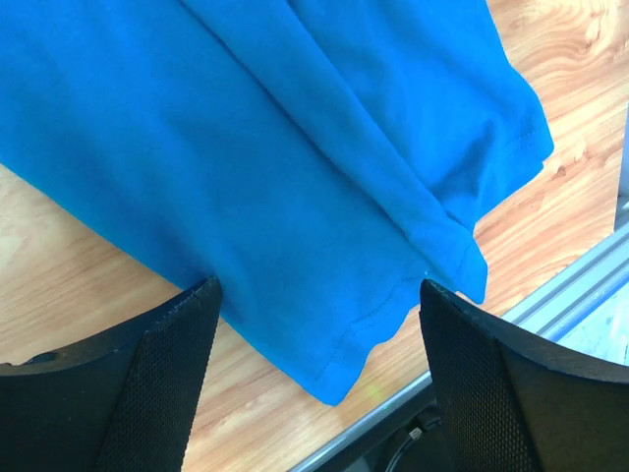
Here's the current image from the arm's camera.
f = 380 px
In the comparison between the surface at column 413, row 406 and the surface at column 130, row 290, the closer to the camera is the surface at column 130, row 290.
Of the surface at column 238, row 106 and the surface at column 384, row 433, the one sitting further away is the surface at column 384, row 433.
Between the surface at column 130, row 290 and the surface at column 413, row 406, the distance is 18 cm.
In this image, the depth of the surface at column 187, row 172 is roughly 13 cm.
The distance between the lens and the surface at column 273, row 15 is 12 cm.
